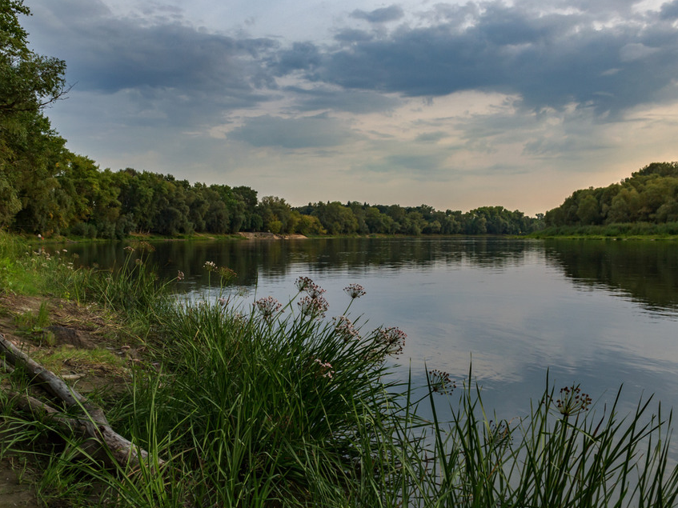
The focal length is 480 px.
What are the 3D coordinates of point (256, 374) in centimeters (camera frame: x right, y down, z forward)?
(-67, 98, 388)

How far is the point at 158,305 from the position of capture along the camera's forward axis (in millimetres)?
8717

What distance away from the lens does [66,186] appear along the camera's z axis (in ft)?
164

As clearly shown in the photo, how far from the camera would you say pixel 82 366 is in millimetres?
5075

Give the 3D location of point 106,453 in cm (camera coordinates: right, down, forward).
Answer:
(-151, 129, 308)

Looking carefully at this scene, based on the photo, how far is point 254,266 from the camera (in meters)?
30.4

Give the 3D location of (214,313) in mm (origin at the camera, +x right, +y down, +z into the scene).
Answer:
(-1625, 773, 6259)

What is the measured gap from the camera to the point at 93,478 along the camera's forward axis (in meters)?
3.12

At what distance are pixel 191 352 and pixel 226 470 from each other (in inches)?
91.8

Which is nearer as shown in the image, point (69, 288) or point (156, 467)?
point (156, 467)

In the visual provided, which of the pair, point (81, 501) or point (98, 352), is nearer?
point (81, 501)

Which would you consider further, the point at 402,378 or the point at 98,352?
the point at 402,378

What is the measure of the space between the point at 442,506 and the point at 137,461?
1846 mm

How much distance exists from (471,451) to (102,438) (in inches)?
90.8

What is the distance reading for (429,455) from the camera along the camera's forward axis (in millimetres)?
4776

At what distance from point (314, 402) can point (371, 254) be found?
43123mm

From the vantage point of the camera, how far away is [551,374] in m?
8.19

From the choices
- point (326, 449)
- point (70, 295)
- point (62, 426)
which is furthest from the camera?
point (70, 295)

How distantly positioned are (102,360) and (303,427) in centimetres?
294

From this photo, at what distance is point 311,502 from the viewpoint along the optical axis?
3195 mm

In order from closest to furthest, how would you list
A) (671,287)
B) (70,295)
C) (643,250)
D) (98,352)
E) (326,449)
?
1. (326,449)
2. (98,352)
3. (70,295)
4. (671,287)
5. (643,250)

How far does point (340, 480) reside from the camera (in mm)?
4092

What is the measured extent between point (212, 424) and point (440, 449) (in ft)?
7.51
